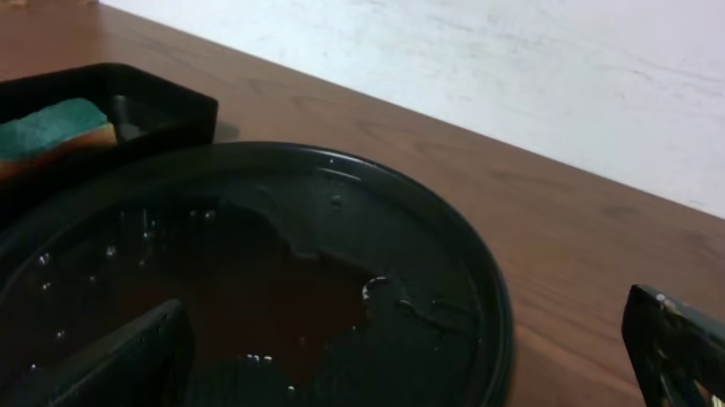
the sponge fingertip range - 432 millimetres
